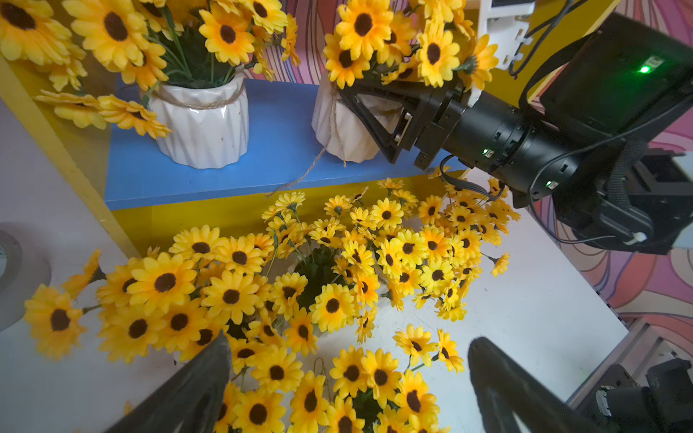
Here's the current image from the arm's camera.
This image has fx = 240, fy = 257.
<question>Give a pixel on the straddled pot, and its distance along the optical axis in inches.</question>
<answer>column 338, row 127, 9.7 inches</answer>
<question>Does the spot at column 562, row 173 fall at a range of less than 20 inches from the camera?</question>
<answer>Yes</answer>
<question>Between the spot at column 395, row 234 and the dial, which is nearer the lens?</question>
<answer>This photo doesn't show any dial.</answer>
